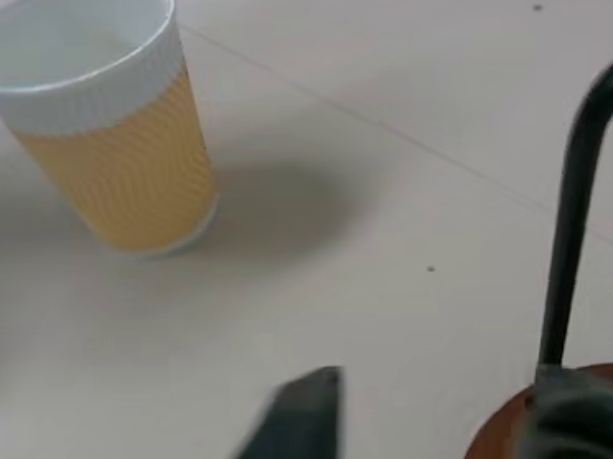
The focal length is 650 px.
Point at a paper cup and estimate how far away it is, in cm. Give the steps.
Pixel: (127, 162)
Endpoints: (19, 138), (192, 100)
Size in pixels = √((192 − 19)² + (138 − 100)²) = 177 px
Actual size ≈ 6.1 cm
Depth = focal length × actual size ÷ size in pixels = 650 × 6.1 ÷ 177 = 22.4 cm
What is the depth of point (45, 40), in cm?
23.8
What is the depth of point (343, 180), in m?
0.283
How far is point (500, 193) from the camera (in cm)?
26.6
